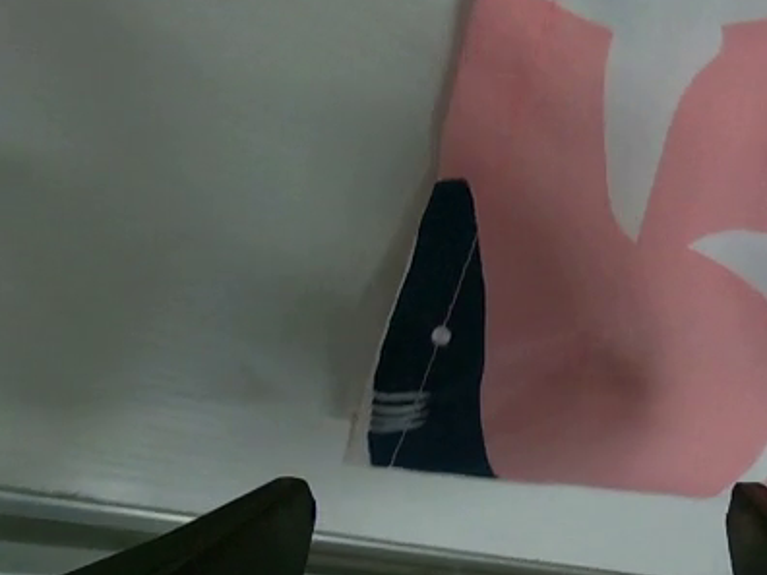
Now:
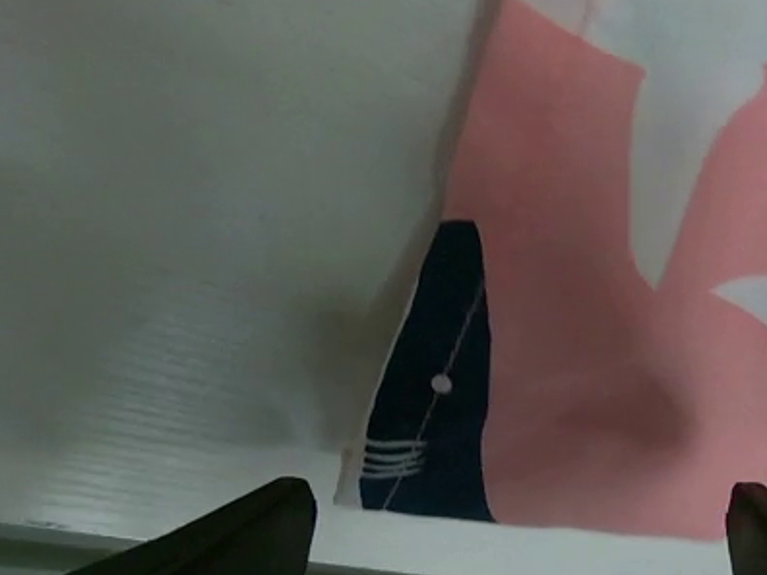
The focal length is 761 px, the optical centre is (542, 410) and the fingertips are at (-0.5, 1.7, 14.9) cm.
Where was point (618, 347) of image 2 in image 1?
[603, 304]
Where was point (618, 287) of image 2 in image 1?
[600, 244]
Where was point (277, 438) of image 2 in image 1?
[291, 398]
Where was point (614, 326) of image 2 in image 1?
[600, 282]
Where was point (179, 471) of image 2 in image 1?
[196, 435]
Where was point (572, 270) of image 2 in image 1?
[557, 226]
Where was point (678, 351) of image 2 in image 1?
[660, 306]
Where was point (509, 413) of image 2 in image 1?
[504, 369]
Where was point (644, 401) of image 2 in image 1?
[629, 356]
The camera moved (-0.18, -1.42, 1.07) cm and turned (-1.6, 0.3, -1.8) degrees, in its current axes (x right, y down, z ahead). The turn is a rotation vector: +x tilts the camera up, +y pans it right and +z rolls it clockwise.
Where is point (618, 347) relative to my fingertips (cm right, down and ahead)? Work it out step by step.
Match in image 1: (603, 304)
Lens distortion: small
Without the rotation = (603, 304) rotated by (1.6, -0.3, 1.8) degrees = (603, 284)
Disparity in y = 284 - 347 = -63 px
Pixels from centre = 284 - 410 = -126 px
Depth = (focal length × move down - pixels from centre × move ahead) / disparity = (761 × (-1.42) - (-126) × 1.07) / (-63) = (-1080.62 - (-134.82)) / (-63) = -945.8 / (-63) = 15.0 cm
Right of the camera = (x - centre x) × depth / focal length = (618 - 542) × 15.0 / 761 = 1.5 cm
Down from the camera = (y - centre y) × depth / focal length = (347 - 410) × 15.0 / 761 = -1.2 cm
From the fingertips = (right, down, depth) - fingertips = (1.5, -1.2, 15.0) - (-0.5, 1.7, 14.9) = (2.0, -2.9, 0.1) cm
Between the fingers? no
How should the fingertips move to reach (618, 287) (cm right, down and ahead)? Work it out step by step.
Match in image 1: (600, 244)
Lens distortion: small
Without the rotation = (600, 244) rotated by (1.6, -0.3, 1.8) degrees = (602, 224)
Disparity in y = 224 - 287 = -63 px
Pixels from centre = 224 - 410 = -186 px
Depth = (focal length × move down - pixels from centre × move ahead) / disparity = (761 × (-1.42) - (-186) × 1.07) / (-63) = (-1080.62 - (-199.02)) / (-63) = -881.6 / (-63) = 14.0 cm
Right of the camera = (x - centre x) × depth / focal length = (618 - 542) × 14.0 / 761 = 1.4 cm
Down from the camera = (y - centre y) × depth / focal length = (287 - 410) × 14.0 / 761 = -2.3 cm
From the fingertips = (right, down, depth) - fingertips = (1.4, -2.3, 14.0) - (-0.5, 1.7, 14.9) = (1.9, -4.0, -0.9) cm
Between the fingers? no
